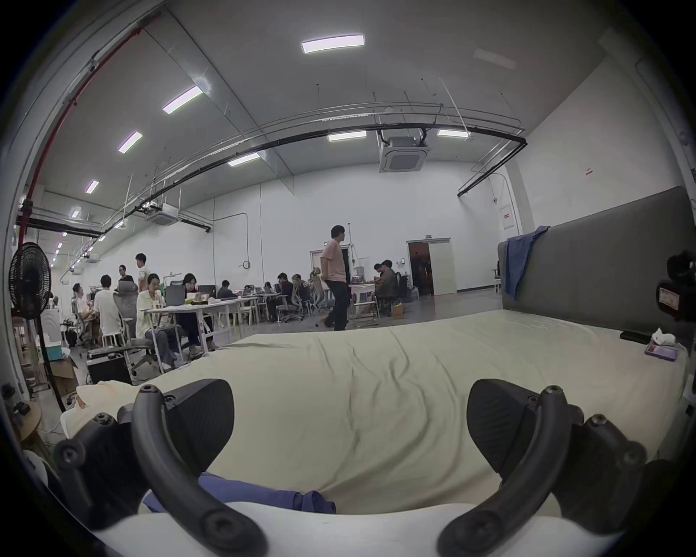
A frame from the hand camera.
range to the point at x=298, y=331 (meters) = 3.85
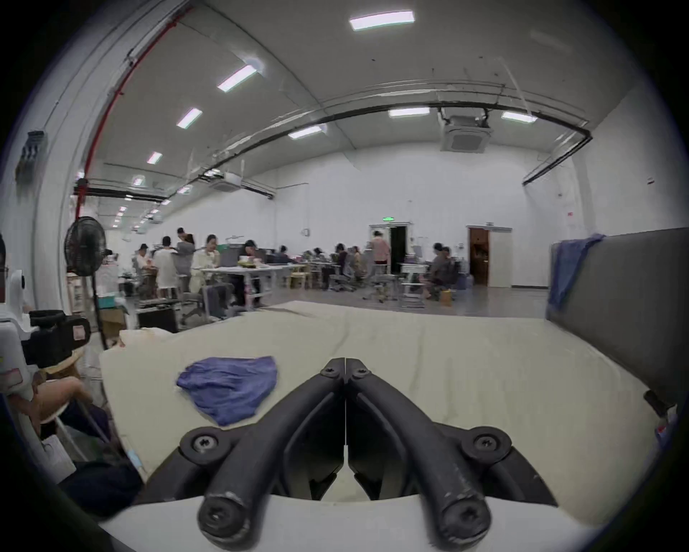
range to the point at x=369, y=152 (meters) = 7.02
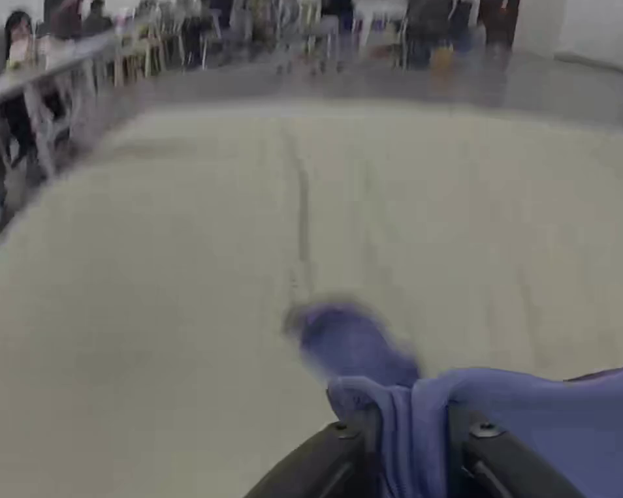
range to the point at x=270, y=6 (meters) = 3.91
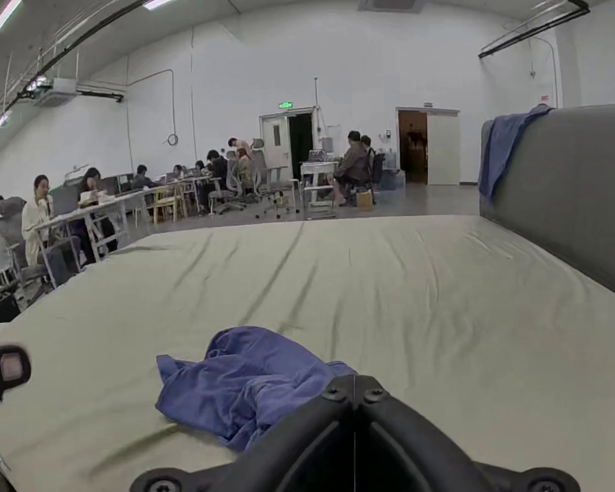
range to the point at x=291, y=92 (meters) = 6.47
